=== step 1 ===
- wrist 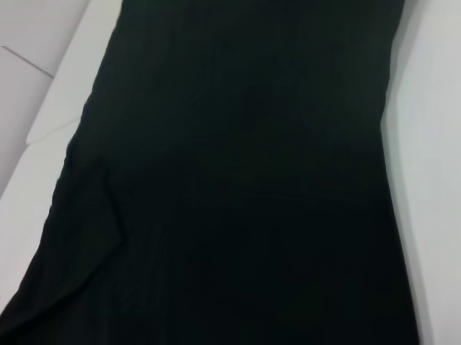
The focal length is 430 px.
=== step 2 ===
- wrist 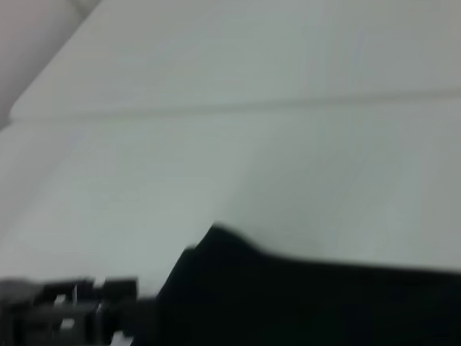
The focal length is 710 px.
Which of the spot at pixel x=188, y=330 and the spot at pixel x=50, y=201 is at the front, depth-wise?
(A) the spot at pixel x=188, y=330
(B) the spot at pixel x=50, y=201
A
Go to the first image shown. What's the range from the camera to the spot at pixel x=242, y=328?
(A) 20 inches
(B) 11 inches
B
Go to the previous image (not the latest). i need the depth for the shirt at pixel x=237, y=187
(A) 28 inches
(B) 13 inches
B
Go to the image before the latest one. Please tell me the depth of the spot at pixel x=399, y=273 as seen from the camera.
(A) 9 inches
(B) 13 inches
A
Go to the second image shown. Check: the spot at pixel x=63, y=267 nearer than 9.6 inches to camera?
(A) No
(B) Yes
A
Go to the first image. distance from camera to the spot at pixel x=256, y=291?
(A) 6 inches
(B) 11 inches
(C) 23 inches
B
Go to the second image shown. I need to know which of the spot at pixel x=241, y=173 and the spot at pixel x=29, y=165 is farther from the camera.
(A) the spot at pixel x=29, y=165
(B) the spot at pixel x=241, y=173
A
